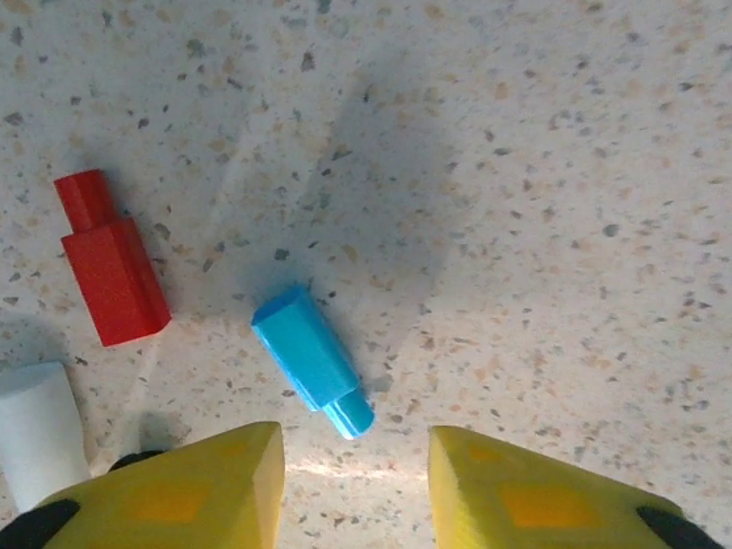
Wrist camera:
<question>Depth reading at the surface at <350, 117> in inches?</question>
<answer>Somewhere near 4.1 inches.</answer>
<question>Depth reading at the surface at <598, 356> in inches?</question>
<answer>Somewhere near 4.9 inches.</answer>
<question>Depth reading at the surface at <567, 184> in inches?</question>
<answer>Somewhere near 4.4 inches.</answer>
<question>Depth reading at the surface at <126, 42> in inches?</question>
<answer>Somewhere near 3.8 inches.</answer>
<question>Depth reading at the surface at <457, 385> in inches?</question>
<answer>Somewhere near 4.9 inches.</answer>
<question>Depth reading at the surface at <542, 302> in inches?</question>
<answer>Somewhere near 4.7 inches.</answer>
<question>Estimate the distance between the camera and the surface at <57, 474>. Answer in inches.</question>
<answer>Depth: 4.3 inches.</answer>
